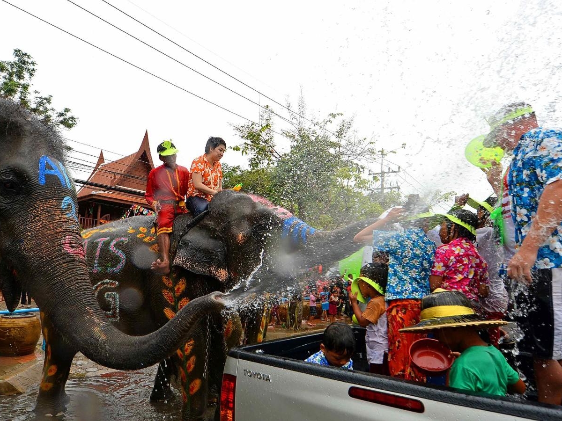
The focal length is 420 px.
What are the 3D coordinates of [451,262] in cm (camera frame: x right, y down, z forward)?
(120, 37, 307)

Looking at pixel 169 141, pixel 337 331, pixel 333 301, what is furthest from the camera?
pixel 333 301

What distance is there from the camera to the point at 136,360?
1914 millimetres

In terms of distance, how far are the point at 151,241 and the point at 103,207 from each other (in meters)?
19.9

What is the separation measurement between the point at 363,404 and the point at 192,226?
303cm

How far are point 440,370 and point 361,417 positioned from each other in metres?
0.82

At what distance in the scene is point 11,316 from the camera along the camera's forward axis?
6.16 meters

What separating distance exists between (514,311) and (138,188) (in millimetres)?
23619

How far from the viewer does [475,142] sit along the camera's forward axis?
130 inches

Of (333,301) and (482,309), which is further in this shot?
(333,301)

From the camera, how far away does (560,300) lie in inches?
86.7

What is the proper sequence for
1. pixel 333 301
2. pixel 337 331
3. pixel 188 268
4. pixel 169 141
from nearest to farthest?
pixel 337 331, pixel 188 268, pixel 169 141, pixel 333 301

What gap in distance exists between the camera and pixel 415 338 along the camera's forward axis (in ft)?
10.3

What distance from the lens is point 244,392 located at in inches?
85.2

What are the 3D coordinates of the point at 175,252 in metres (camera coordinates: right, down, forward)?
(-1.13, 0.45, 4.38)

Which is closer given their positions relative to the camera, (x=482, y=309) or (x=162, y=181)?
(x=482, y=309)

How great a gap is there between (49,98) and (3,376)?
12.1 metres

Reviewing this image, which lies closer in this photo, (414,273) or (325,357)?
(325,357)

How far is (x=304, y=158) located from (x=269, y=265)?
862 centimetres

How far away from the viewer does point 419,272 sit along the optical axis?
354 cm

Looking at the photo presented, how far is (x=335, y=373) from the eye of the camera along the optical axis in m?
1.87

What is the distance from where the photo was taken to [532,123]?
2669mm

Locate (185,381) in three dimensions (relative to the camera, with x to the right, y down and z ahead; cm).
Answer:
(-94, 168, 403)
